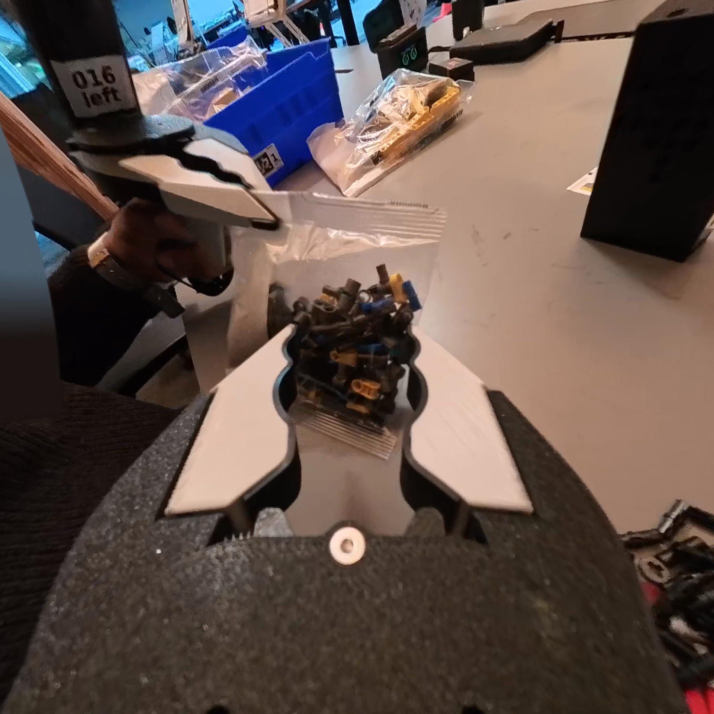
Query: Tell me the distance from the viewpoint to the spot at pixel (354, 443). (Unit: mm) Return JSON.
Result: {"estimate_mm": 176}
Query: depth from camera for the spot at pixel (231, 519)
(Unit: mm) Return JSON.
Result: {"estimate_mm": 61}
Query: Where along the depth axis is the spot at pixel (636, 145), counting from the camera? (Unit: mm) Return JSON.
Result: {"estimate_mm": 151}
Query: which one is more distant the spot at pixel (202, 168) or the spot at pixel (224, 440)
Return JSON.
Result: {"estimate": "spot at pixel (202, 168)"}
